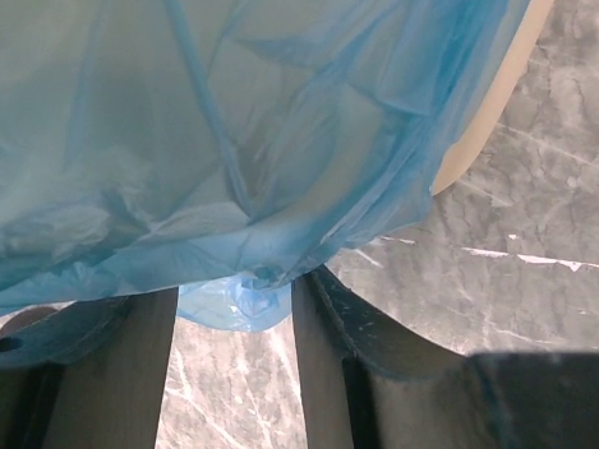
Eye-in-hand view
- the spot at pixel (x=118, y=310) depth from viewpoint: 4 in
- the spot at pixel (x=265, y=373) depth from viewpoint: 11 in
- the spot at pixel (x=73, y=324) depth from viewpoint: 3 in
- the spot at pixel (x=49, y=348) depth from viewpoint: 3 in
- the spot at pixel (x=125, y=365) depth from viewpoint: 4 in
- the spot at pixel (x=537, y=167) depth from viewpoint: 9 in
